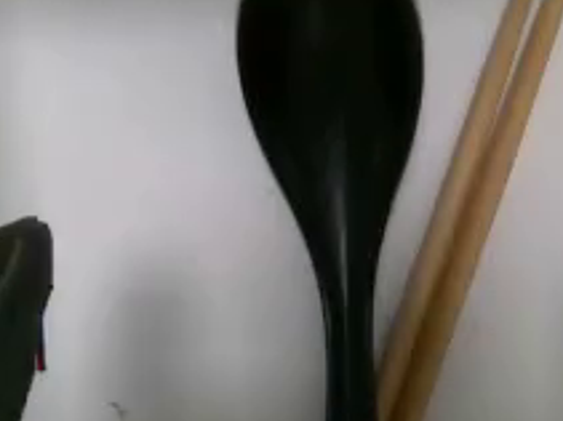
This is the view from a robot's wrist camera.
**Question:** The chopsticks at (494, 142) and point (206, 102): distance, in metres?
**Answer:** 0.070 metres

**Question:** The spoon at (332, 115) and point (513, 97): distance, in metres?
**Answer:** 0.054 metres

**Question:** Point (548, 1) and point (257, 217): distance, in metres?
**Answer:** 0.089 metres

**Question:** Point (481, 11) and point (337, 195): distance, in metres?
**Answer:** 0.066 metres

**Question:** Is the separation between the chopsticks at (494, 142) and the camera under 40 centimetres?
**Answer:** Yes

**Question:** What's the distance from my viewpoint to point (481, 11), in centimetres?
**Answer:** 21.4 centimetres

